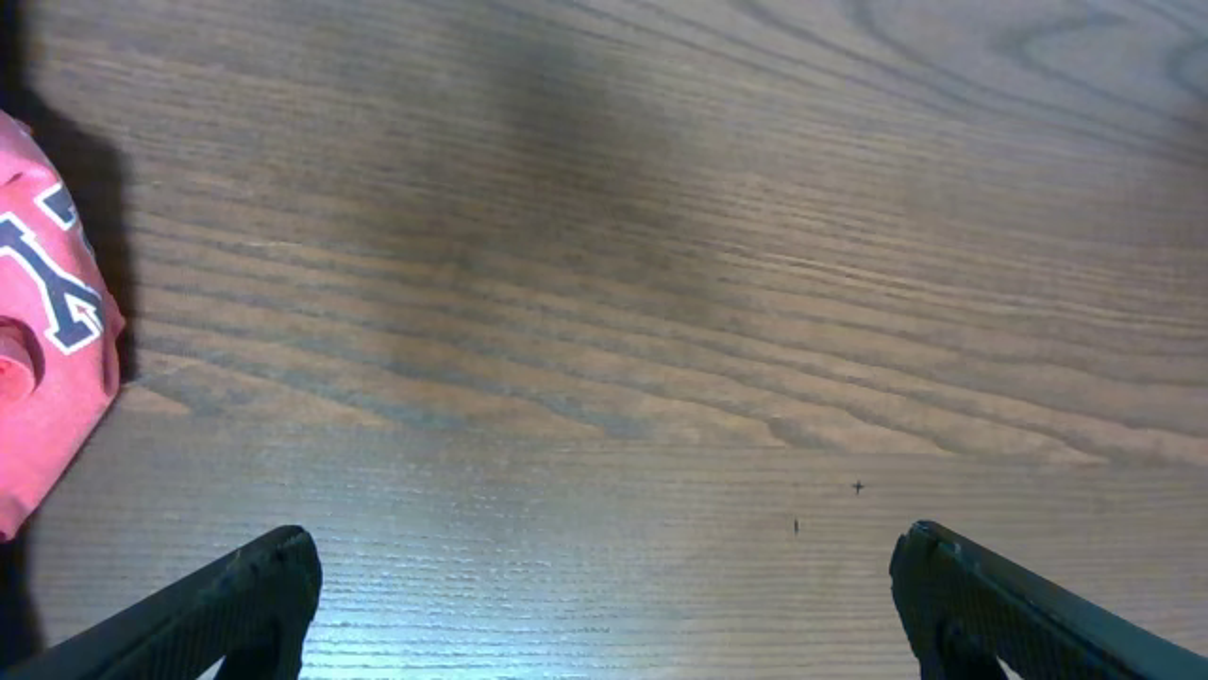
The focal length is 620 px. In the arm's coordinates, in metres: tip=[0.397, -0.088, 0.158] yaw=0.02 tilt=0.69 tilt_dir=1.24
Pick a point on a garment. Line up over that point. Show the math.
Garment: pixel (61, 318)
Spot straight below the gripper: (496, 493)
Gap right in the image ≈ -0.145 m
Gap up in the image ≈ 0.058 m
Image right, in the arm's axes = (cos(yaw), sin(yaw)) = (cos(0.02), sin(0.02)) = (1.000, 0.020)
Image up, in the arm's axes = (-sin(yaw), cos(yaw)) = (-0.020, 1.000)
Move = gap right × image right + gap up × image up = -0.145 × (1.000, 0.020) + 0.058 × (-0.020, 1.000) = (-0.146, 0.055) m
New position = tip + move = (0.397, -0.088) + (-0.146, 0.055) = (0.251, -0.033) m
Distance to move = √((-0.146)² + 0.055²) = 0.156 m
Lined up already (within 0.02 m)? 0.156 ≥ 0.02, so no
